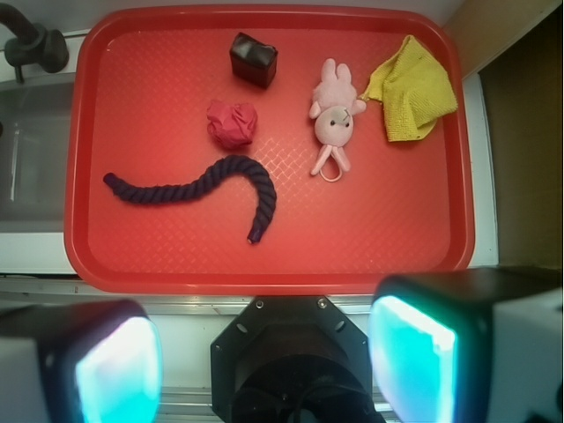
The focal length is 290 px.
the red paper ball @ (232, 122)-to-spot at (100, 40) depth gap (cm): 4.2
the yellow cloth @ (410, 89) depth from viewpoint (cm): 27.0
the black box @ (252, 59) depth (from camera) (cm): 25.4
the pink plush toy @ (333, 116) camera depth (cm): 26.2
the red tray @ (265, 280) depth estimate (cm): 27.6
